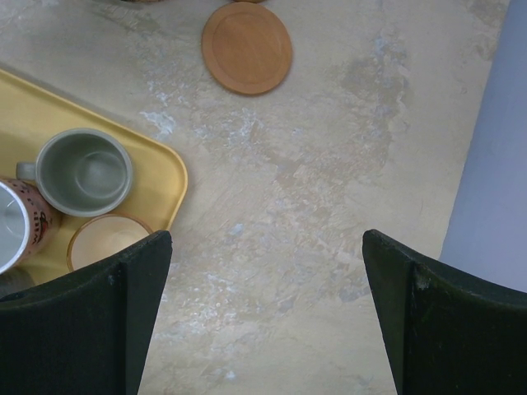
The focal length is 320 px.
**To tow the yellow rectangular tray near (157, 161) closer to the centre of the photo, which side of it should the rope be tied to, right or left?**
right

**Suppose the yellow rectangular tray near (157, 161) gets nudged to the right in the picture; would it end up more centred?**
yes

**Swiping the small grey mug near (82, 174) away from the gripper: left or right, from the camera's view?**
left

